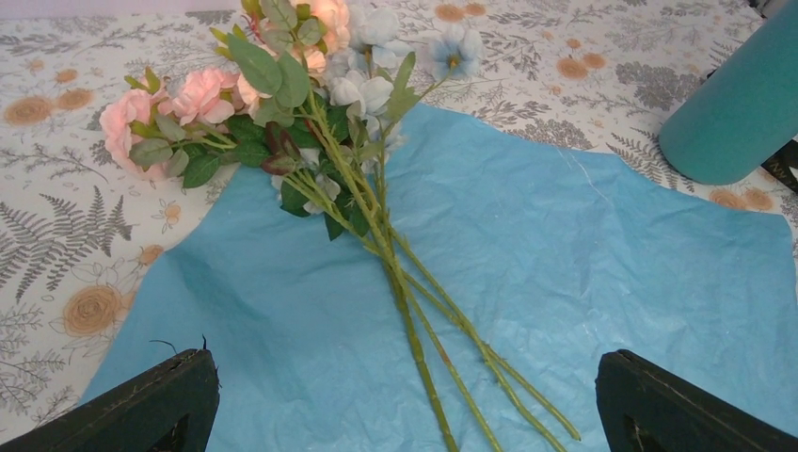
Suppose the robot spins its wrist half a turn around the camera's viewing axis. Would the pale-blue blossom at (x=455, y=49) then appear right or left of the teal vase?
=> Right.
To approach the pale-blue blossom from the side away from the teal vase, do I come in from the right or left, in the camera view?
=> Left.
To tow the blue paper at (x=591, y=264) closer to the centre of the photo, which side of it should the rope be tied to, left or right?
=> Left.
